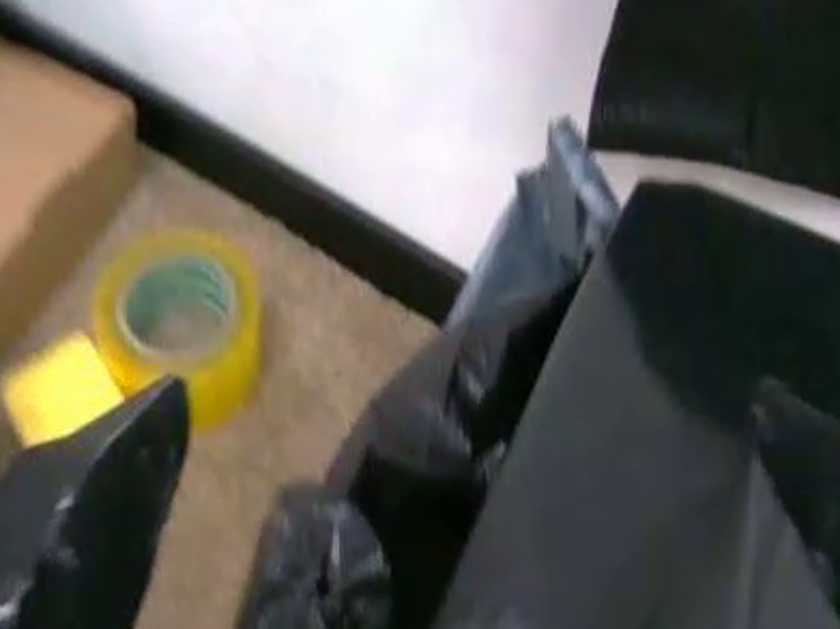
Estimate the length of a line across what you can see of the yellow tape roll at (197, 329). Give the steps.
Actual size ≈ 12.0 cm
Edges: (93, 329), (261, 329)
Size in pixels = 261 − 93 = 168 px
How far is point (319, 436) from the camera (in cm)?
52.8
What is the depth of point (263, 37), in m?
0.535
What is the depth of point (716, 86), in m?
0.360
